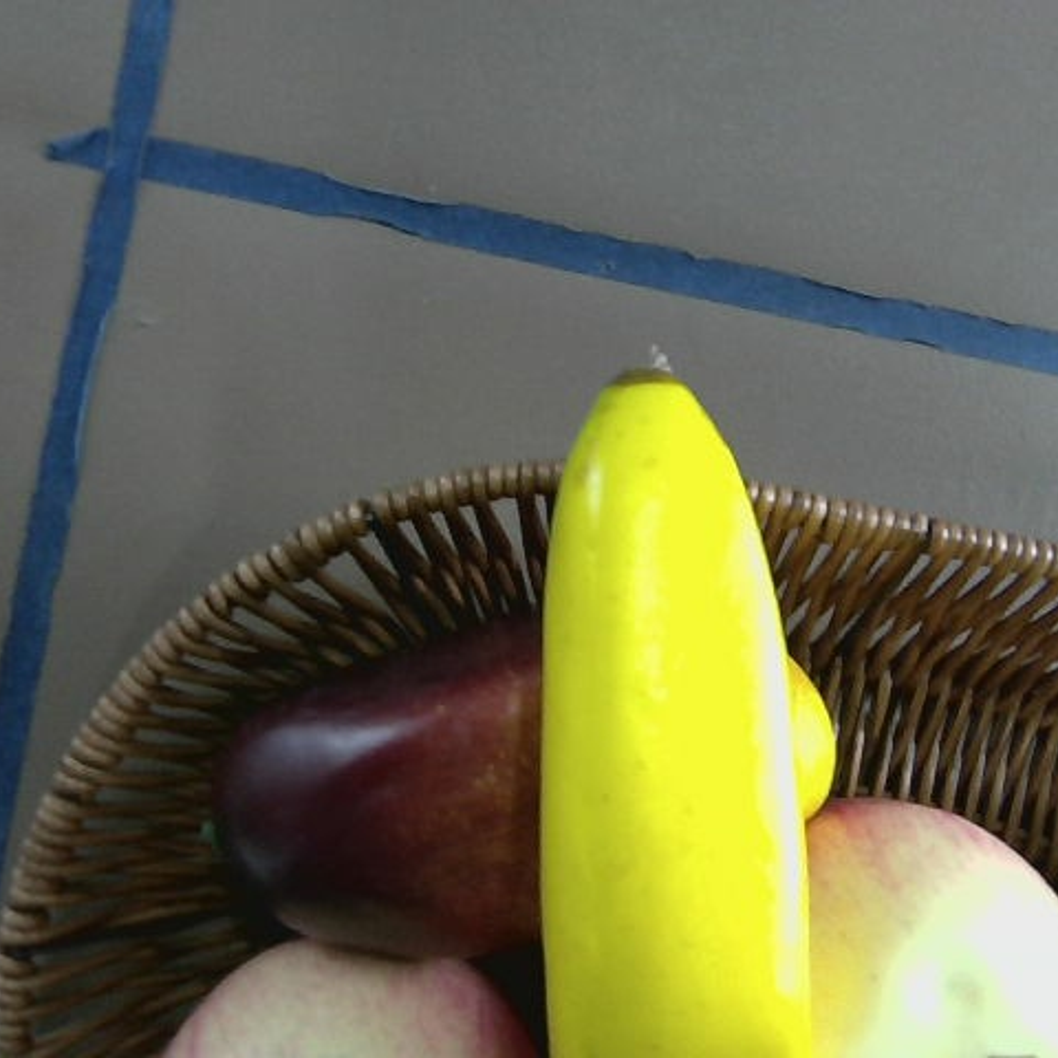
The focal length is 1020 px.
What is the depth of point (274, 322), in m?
0.236
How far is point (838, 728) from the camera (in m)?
0.238
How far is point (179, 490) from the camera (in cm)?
23.8
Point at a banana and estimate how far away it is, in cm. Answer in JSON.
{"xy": [675, 904], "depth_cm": 14.5}
